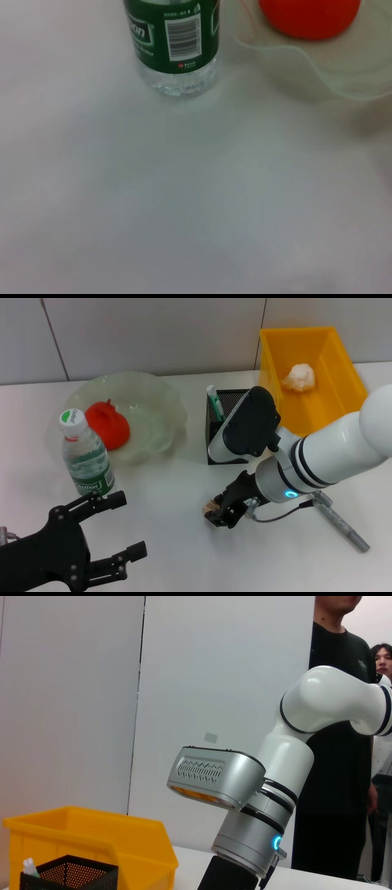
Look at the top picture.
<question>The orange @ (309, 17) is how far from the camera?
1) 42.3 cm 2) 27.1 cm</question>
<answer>2</answer>
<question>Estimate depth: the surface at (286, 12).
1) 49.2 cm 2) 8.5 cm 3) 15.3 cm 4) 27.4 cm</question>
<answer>4</answer>
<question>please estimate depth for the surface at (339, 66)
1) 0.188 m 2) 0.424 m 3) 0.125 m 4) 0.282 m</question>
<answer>4</answer>
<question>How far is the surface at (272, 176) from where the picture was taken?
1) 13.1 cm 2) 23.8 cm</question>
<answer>2</answer>
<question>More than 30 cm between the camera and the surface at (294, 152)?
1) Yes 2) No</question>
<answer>2</answer>
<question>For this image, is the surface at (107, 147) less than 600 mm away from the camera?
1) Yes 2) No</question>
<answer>1</answer>
